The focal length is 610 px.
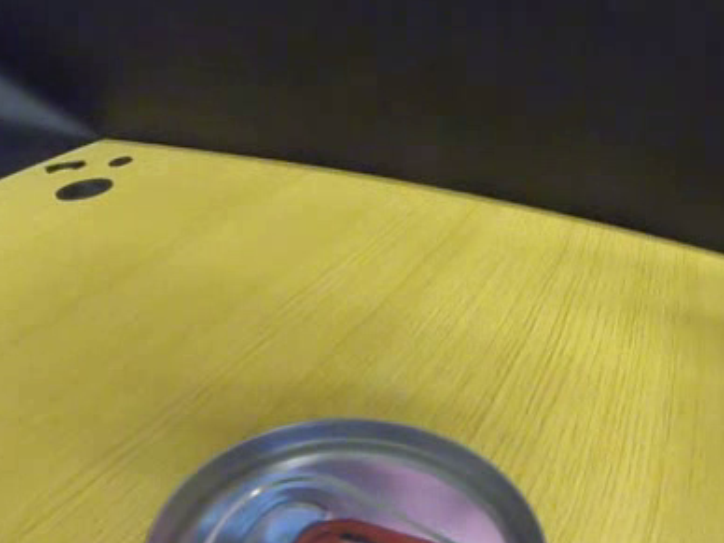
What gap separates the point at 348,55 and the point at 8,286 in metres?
0.304

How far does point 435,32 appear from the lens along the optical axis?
1.249 feet

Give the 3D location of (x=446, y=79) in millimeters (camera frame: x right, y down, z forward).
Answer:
(60, -156, 408)

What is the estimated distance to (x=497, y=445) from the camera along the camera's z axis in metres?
0.233

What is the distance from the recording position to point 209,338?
30.1 centimetres

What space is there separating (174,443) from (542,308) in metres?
0.215

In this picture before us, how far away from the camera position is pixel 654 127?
358 millimetres

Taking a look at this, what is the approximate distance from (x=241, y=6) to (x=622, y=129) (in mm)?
300

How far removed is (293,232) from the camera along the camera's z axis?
1.377 feet

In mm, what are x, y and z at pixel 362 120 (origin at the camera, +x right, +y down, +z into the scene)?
(1, -139, 473)

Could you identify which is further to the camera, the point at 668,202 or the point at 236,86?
the point at 236,86

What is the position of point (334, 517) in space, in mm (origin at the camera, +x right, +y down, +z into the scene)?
(-4, 43, 87)

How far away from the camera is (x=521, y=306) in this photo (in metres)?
0.334

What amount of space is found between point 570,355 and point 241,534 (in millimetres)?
242

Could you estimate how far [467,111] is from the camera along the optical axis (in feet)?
1.382

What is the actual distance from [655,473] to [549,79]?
11.24 inches

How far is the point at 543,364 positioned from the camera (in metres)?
0.284

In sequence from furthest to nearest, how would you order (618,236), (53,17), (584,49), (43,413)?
(53,17)
(618,236)
(584,49)
(43,413)

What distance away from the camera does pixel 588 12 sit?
320mm

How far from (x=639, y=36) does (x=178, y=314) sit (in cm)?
33.3

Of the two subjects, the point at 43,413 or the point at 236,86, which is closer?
the point at 43,413

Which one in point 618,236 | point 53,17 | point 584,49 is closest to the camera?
point 584,49
